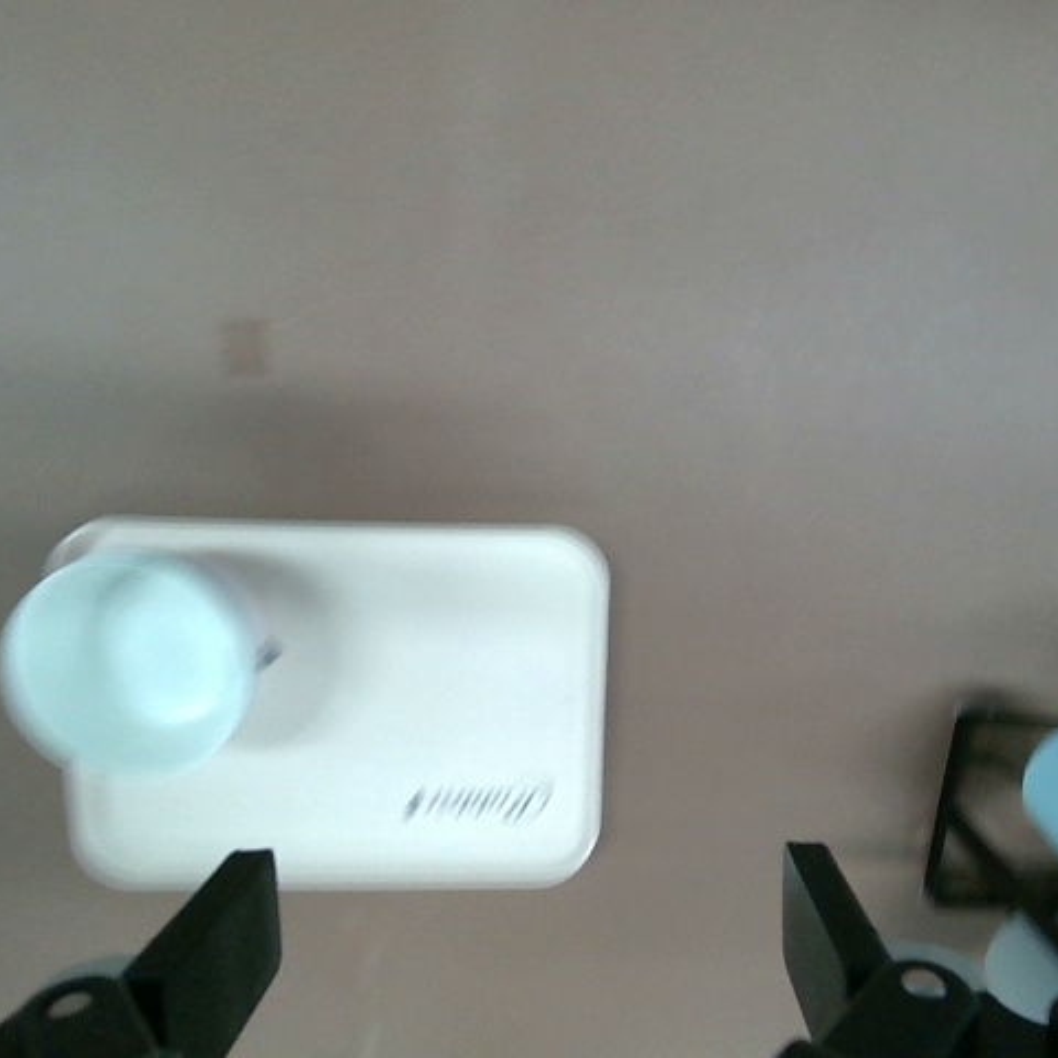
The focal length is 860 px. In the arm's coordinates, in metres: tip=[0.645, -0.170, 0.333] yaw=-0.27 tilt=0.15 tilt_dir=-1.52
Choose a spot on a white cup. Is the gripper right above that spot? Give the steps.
White cup: at (124, 662)
Going straight down, the gripper lands at: (541, 513)
Offset right in the picture ≈ -0.232 m
Offset up in the picture ≈ -0.073 m
Picture right, in the arm's axes = (cos(yaw), sin(yaw)) = (cos(-0.27), sin(-0.27)) = (0.964, -0.267)
Picture up, in the arm's axes = (-sin(yaw), cos(yaw)) = (0.267, 0.964)
Move = offset right × picture right + offset up × picture up = -0.232 × (0.964, -0.267) + (-0.073) × (0.267, 0.964) = (-0.243, -0.008) m
New position = tip + move = (0.645, -0.170) + (-0.243, -0.008) = (0.402, -0.178) m
Length of the move = √((-0.243)² + (-0.008)²) = 0.243 m
Lined up (within 0.02 m)? 0.243 ≥ 0.02, so no
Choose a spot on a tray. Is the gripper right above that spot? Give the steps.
Tray: at (450, 662)
Going straight down, the gripper lands at: (541, 513)
Offset right in the picture ≈ -0.056 m
Offset up in the picture ≈ -0.087 m
Picture right, in the arm's axes = (cos(yaw), sin(yaw)) = (cos(-0.27), sin(-0.27)) = (0.964, -0.267)
Picture up, in the arm's axes = (-sin(yaw), cos(yaw)) = (0.267, 0.964)
Move = offset right × picture right + offset up × picture up = -0.056 × (0.964, -0.267) + (-0.087) × (0.267, 0.964) = (-0.077, -0.069) m
New position = tip + move = (0.645, -0.170) + (-0.077, -0.069) = (0.568, -0.239) m
Length of the move = √((-0.077)² + (-0.069)²) = 0.103 m
Lined up (within 0.02 m)? 0.103 ≥ 0.02, so no
